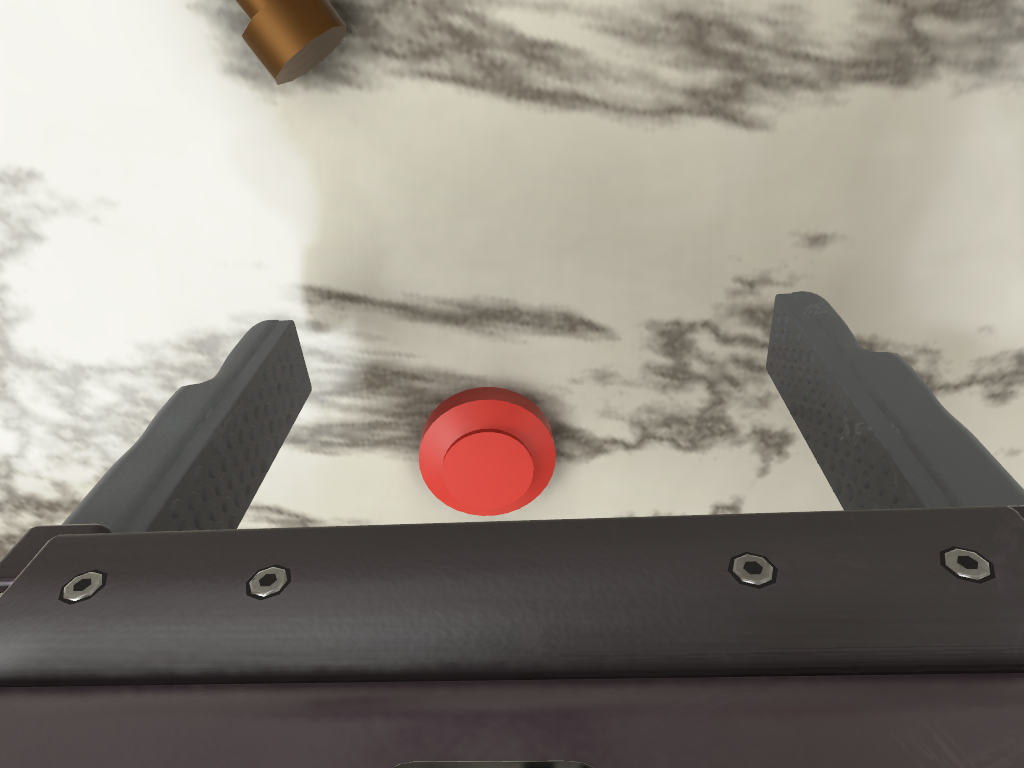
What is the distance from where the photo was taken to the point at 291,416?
156mm

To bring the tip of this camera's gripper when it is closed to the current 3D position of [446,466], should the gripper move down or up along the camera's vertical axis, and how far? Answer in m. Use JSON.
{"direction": "down", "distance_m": 0.033}

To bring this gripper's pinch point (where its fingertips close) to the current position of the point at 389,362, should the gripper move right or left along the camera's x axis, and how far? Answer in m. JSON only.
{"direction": "left", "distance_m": 0.039}

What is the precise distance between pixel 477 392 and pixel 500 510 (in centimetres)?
3.8

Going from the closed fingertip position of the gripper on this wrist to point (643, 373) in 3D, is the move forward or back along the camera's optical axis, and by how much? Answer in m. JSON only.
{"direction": "forward", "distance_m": 0.035}

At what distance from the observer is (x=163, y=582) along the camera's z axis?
74mm

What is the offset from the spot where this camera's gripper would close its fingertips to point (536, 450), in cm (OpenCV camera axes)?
(0.2, 2.9, 3.2)

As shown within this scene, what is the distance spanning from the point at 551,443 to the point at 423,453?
0.122 feet

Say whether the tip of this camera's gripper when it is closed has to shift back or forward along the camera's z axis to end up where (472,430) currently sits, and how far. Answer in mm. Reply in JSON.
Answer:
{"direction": "forward", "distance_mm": 27}

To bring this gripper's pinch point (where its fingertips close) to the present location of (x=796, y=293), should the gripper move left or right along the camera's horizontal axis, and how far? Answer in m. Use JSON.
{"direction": "right", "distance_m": 0.058}

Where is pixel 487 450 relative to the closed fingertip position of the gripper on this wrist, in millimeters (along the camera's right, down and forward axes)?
(-11, 28, 28)

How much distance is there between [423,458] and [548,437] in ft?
0.12

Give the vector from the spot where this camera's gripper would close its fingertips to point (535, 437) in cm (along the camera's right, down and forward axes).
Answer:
(0.2, 2.5, 3.1)

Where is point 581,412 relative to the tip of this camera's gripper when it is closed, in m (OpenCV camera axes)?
(0.016, 0.018, 0.040)

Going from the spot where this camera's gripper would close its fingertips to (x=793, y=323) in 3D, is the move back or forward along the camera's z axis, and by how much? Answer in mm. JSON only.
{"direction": "back", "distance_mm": 20}

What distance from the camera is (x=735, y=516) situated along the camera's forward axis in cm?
7.6

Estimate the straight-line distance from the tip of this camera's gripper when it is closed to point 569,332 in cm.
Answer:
3.1

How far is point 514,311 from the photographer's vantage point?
188mm

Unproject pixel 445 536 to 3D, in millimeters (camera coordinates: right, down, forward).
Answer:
(-7, 17, 77)

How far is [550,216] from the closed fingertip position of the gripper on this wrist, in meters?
0.04
